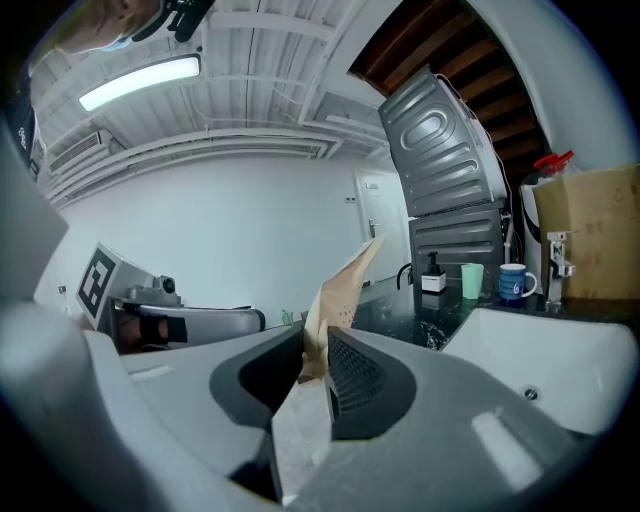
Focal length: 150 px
distance camera point 200,258
In centimeters, please. No need to be exact. Tell me briefly. -> About 155cm from the camera.
Give me the range from the camera to point 430,290. In centimeters, please. No need to be exact. Tell me briefly. -> That's 43cm.
What depth does the camera see point 295,222 at in centimeters? No need to be exact. Tell me briefly. -> 200cm or so.
How far away does point 239,220 sit from the point where this was shot in centimeters? No need to be exact. Tell me briefly. -> Depth: 174cm.
How much farther from the viewer is point 310,174 than point 245,146 in centimeters? No need to be exact. Tell me briefly. -> About 48cm further away.
